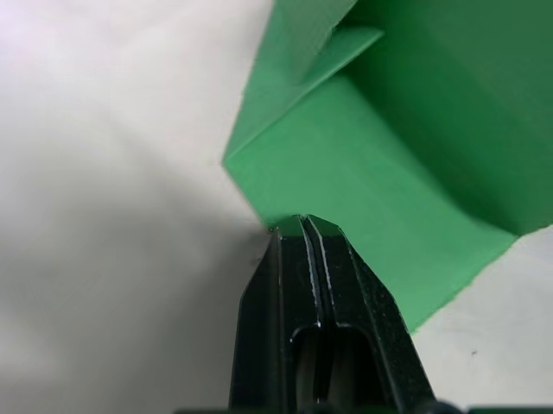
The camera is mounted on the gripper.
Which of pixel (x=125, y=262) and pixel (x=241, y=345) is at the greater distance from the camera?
pixel (x=125, y=262)
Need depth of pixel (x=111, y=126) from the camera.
approx. 120 mm
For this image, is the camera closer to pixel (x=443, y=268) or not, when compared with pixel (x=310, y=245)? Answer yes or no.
no
